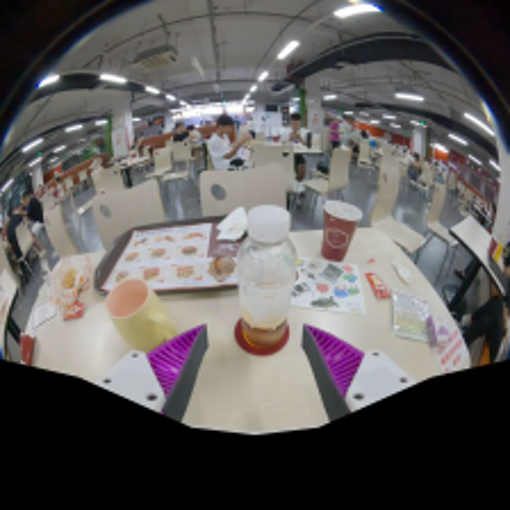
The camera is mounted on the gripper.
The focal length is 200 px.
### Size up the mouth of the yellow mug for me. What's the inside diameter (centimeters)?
approx. 7.7 cm

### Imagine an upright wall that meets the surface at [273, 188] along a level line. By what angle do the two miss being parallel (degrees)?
approx. 17 degrees

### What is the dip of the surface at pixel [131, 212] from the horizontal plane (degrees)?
approx. 75 degrees

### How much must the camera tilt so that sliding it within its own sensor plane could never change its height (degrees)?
approx. 52 degrees

